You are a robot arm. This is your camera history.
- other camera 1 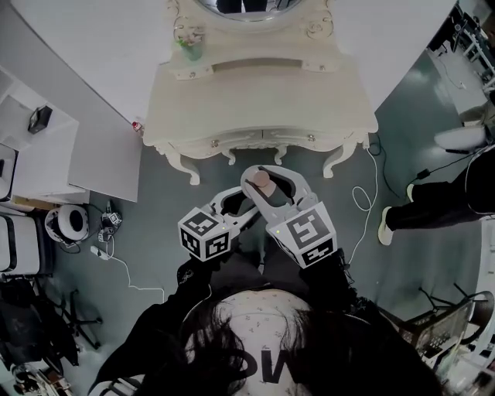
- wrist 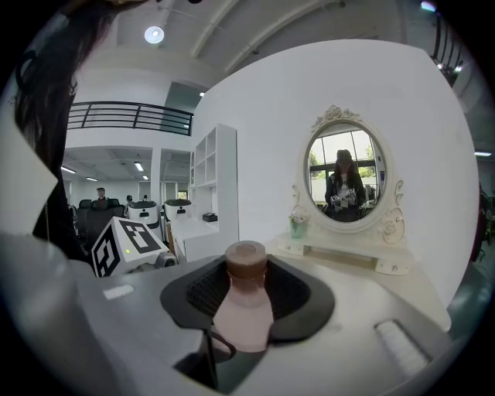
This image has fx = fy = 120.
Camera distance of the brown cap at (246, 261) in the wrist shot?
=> 8.7 centimetres
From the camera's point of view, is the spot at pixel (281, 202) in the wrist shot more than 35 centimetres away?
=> yes
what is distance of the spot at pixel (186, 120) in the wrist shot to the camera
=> 301.8 centimetres
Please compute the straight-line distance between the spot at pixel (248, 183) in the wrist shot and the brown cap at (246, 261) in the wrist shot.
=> 105.6 centimetres
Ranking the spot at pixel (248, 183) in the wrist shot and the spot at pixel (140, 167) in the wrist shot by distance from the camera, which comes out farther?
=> the spot at pixel (140, 167) in the wrist shot
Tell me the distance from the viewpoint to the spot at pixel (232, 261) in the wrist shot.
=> 8.8 centimetres
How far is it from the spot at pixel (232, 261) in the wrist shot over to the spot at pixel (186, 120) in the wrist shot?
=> 425.5 centimetres
